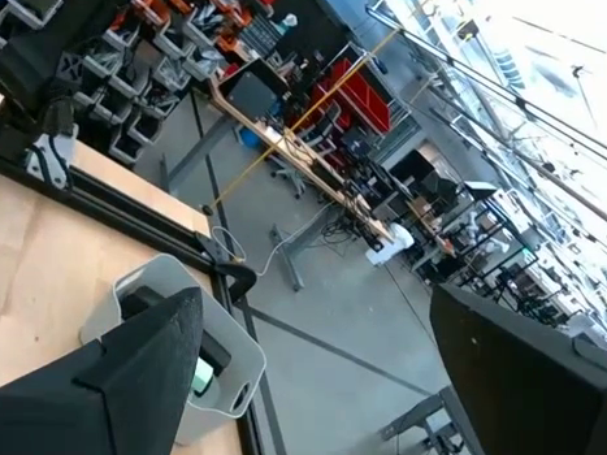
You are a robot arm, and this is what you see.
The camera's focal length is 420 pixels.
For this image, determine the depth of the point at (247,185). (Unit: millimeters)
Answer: Close to 4101 mm.
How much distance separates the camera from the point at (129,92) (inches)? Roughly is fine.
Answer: Maybe 81 in.
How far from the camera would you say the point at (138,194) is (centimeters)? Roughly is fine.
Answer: It's 72 cm away.
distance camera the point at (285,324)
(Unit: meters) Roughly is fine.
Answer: It's roughly 2.75 m from the lens.
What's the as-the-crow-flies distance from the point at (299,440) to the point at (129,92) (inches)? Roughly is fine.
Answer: Roughly 76 in in a straight line.
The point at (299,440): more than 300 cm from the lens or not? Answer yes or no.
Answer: no
